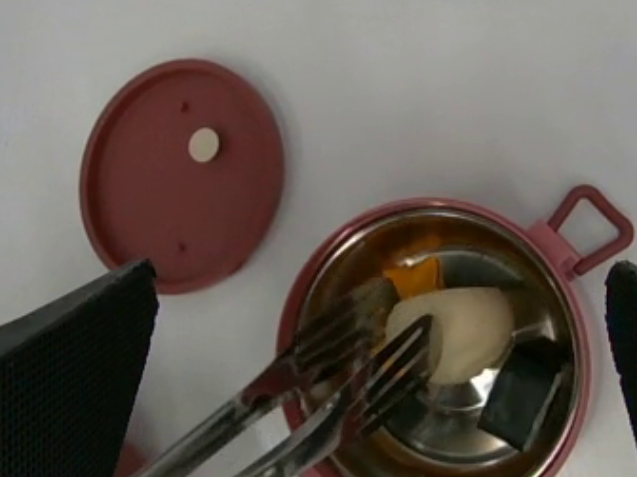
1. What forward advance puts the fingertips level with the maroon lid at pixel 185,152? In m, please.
0.225 m
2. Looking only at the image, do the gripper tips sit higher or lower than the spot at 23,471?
higher
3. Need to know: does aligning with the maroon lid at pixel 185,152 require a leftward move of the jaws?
yes
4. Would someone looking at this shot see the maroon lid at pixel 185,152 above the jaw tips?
yes
